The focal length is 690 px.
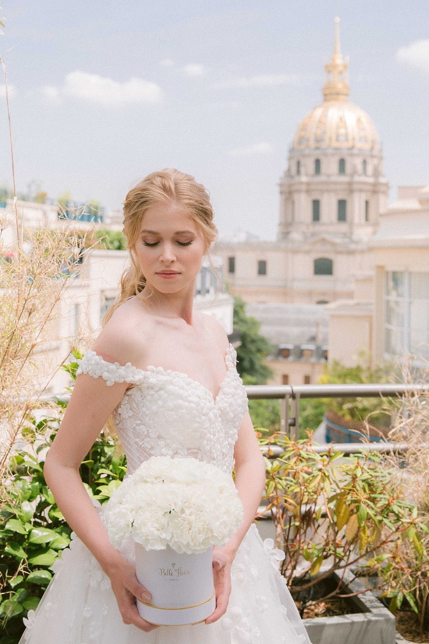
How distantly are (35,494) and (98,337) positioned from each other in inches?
41.5

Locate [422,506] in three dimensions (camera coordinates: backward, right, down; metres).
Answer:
(-2.89, 0.87, 0.78)

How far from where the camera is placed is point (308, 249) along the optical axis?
7288cm

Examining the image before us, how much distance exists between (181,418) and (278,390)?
1657 millimetres

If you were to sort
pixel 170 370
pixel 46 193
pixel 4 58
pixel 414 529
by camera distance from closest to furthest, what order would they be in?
1. pixel 170 370
2. pixel 4 58
3. pixel 414 529
4. pixel 46 193

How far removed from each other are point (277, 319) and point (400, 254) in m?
43.5

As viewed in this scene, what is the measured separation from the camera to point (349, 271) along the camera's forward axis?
71438mm

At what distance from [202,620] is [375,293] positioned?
15701 millimetres

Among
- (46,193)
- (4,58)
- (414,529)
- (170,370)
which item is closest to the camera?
(170,370)

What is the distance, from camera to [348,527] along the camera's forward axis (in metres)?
2.83

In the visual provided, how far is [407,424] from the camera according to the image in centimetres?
296

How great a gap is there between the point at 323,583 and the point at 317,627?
1.29 ft

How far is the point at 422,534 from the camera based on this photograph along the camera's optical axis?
9.36 feet

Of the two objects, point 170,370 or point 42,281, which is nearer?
point 170,370

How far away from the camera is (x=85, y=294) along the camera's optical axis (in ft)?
8.84

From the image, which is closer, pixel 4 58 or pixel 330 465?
pixel 4 58

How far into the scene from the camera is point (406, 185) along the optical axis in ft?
67.2

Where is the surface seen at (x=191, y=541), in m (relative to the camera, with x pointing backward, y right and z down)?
(-1.47, -0.05, 0.47)

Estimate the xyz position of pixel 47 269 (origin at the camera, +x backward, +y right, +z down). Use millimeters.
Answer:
(-2398, -585, -184)

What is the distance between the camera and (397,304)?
16.1 metres

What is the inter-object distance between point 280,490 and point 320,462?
0.36m

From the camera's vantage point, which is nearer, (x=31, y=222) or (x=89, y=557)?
(x=89, y=557)

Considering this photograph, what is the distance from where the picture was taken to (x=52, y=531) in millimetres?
2469
